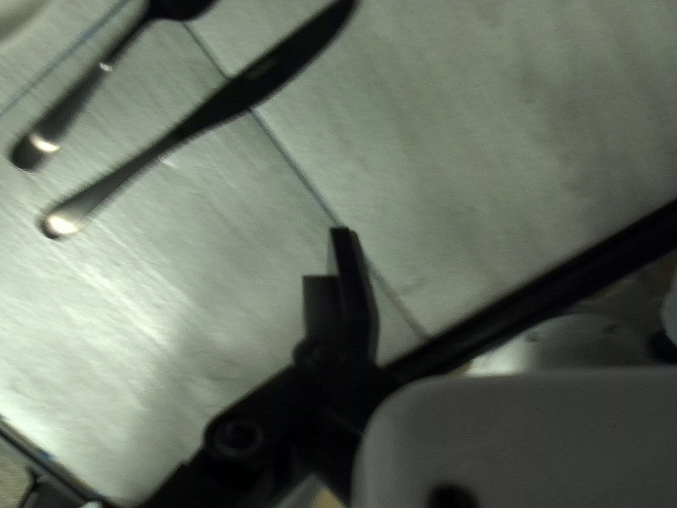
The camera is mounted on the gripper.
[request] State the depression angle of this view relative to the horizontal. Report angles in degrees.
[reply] about 62°
